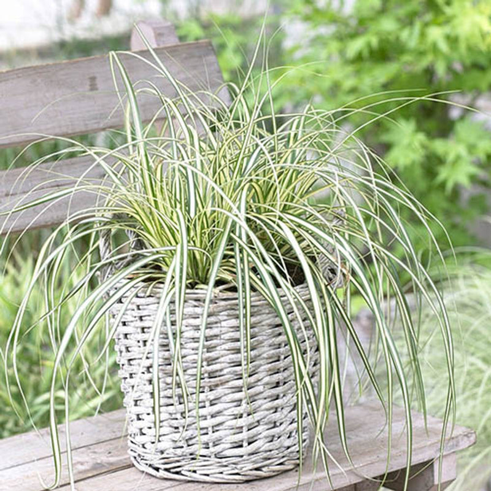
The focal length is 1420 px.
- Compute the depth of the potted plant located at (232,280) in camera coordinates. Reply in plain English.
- Measured from the camera, the potted plant located at (232,280) is 1.69 m away.
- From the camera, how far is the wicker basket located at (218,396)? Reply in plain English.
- The wicker basket located at (218,396) has a depth from the camera of 1.68 m.
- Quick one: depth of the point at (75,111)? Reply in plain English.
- In this image, the depth of the point at (75,111) is roughly 2.19 m.
